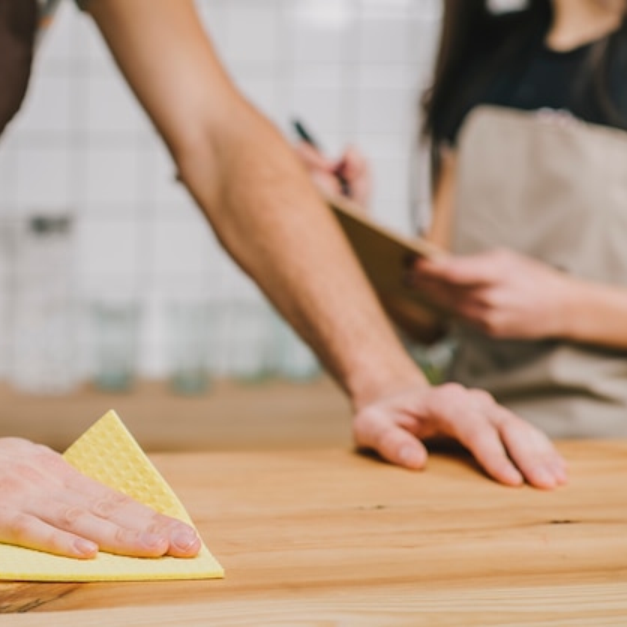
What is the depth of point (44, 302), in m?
2.273
